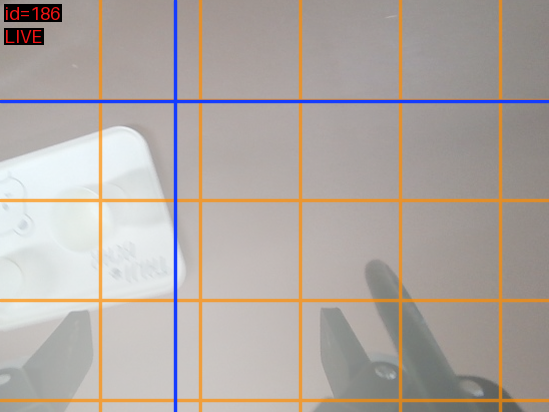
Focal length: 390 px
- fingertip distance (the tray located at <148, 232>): 35.7 centimetres
